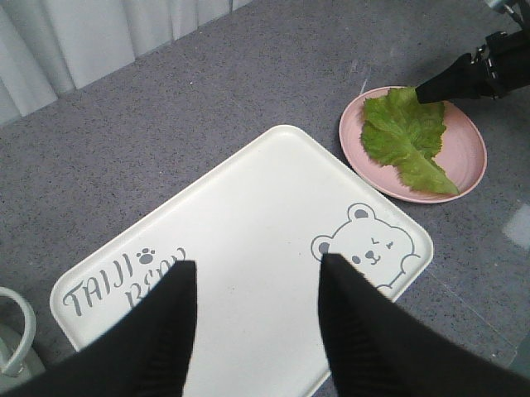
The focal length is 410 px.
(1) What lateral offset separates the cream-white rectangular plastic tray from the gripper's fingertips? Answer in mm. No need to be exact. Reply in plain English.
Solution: About 9 millimeters to the right.
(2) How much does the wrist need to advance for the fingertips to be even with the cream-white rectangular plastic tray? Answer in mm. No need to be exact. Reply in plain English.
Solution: Approx. 347 millimeters.
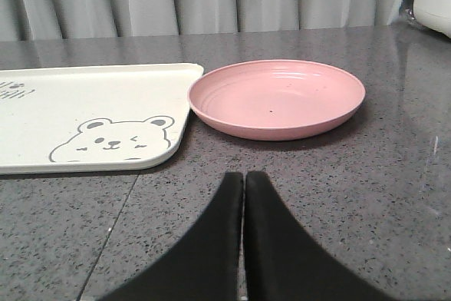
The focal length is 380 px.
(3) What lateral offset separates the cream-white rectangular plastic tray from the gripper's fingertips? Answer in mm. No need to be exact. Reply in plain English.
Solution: About 154 millimeters to the left.
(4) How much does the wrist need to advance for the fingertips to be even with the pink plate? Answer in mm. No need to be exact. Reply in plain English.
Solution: Approx. 318 millimeters.
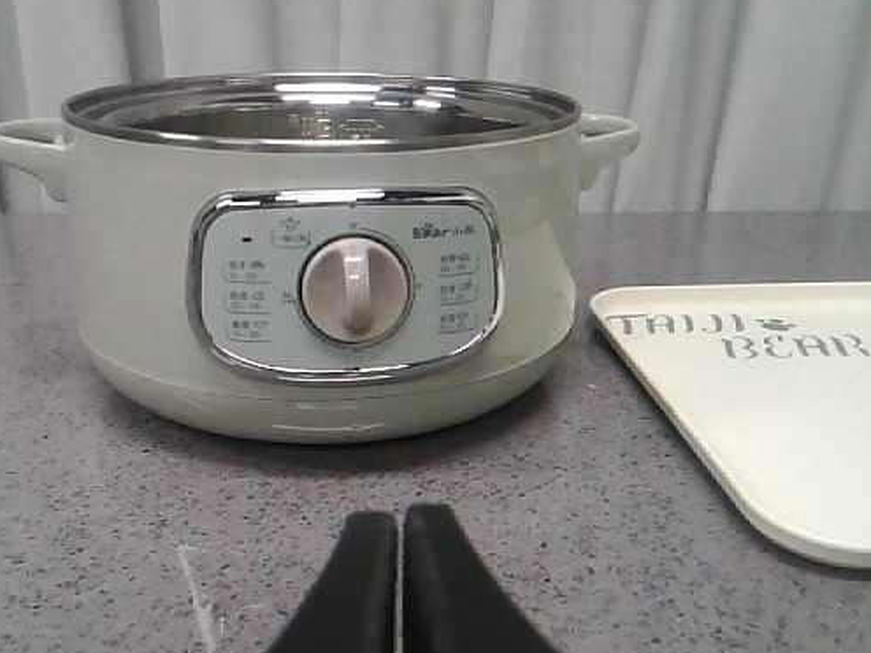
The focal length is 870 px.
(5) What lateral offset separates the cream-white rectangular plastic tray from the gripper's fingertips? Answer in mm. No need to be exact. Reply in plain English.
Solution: About 212 millimeters to the right.
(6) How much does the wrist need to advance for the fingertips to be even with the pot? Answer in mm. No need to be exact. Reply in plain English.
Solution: Approx. 199 millimeters.
